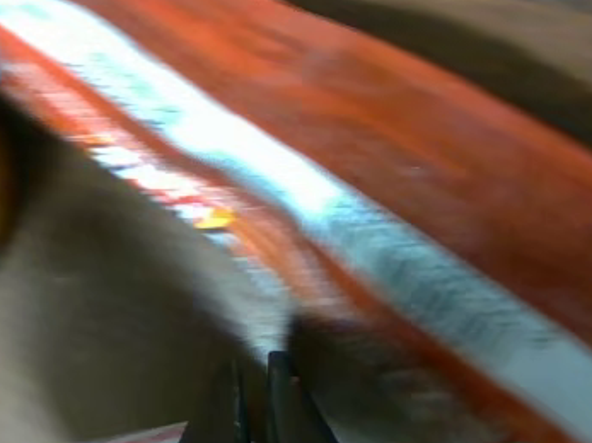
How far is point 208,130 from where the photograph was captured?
0.312ft

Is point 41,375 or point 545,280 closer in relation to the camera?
point 545,280

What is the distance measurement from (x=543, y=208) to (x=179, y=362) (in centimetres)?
7.5

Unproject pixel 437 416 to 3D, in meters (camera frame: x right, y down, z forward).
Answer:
(0.023, 0.032, 0.094)

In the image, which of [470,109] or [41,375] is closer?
[470,109]

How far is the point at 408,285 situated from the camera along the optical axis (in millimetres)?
90

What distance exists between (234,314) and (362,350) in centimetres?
2.8

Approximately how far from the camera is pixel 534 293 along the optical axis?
86mm

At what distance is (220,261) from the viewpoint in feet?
0.367

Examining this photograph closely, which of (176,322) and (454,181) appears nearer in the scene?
(454,181)

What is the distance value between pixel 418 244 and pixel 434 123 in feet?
0.064

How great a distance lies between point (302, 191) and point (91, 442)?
78mm

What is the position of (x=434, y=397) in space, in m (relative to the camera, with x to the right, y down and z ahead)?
(0.022, 0.028, 0.092)

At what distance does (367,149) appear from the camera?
0.091 metres

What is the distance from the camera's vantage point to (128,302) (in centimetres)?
11.9

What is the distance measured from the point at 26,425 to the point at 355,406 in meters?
0.079

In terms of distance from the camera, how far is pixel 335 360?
10.6 centimetres

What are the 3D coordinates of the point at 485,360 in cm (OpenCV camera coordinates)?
(2.8, 2.1, 8.7)

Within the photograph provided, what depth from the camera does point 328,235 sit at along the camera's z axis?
0.303ft

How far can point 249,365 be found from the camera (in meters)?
0.111

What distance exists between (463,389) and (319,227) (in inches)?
1.31
